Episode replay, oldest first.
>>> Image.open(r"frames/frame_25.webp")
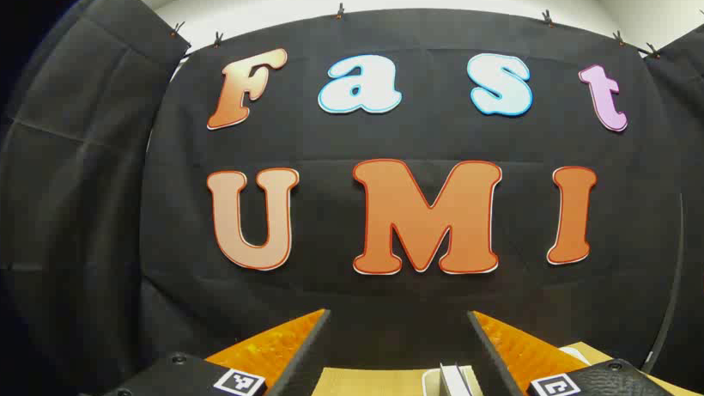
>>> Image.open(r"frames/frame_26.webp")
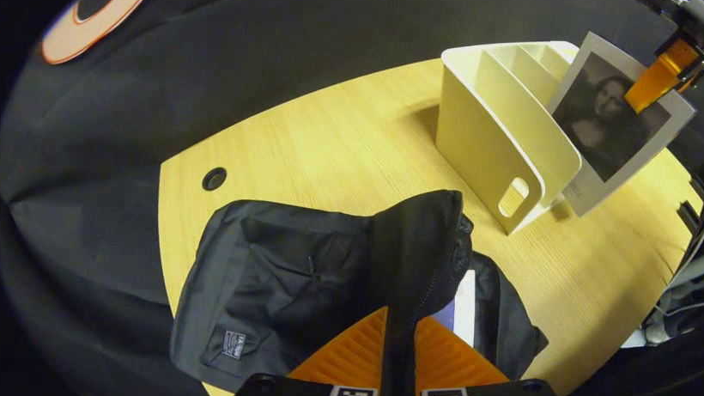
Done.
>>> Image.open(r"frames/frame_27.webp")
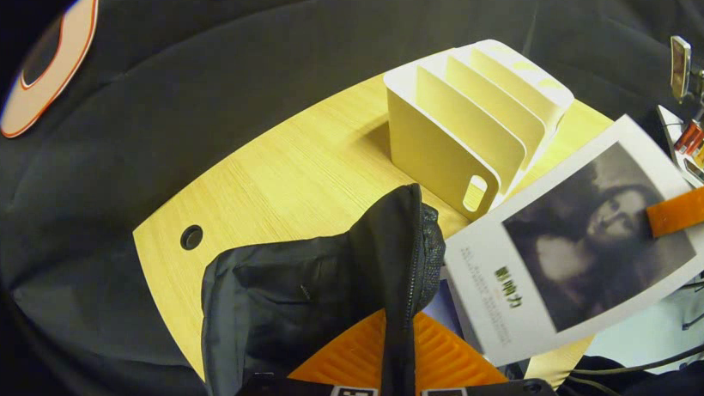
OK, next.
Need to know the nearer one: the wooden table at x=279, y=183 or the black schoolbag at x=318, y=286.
The black schoolbag
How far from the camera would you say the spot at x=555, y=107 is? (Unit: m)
Approx. 0.393m
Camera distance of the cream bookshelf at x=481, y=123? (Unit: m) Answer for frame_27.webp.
Approx. 0.382m
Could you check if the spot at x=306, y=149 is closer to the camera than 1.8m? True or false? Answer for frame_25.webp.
True
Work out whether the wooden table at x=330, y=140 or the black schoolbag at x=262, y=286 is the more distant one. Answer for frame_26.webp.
The wooden table
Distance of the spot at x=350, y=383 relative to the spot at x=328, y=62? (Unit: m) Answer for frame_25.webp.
Approx. 1.143m
